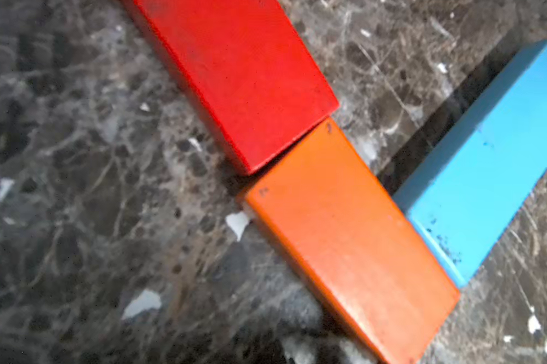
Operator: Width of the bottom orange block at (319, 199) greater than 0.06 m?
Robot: no
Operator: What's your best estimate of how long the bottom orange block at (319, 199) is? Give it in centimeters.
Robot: approx. 5.9 cm
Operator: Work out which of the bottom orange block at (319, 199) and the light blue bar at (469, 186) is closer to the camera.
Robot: the bottom orange block
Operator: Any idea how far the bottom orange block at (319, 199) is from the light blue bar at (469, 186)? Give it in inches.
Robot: approx. 1.9 in
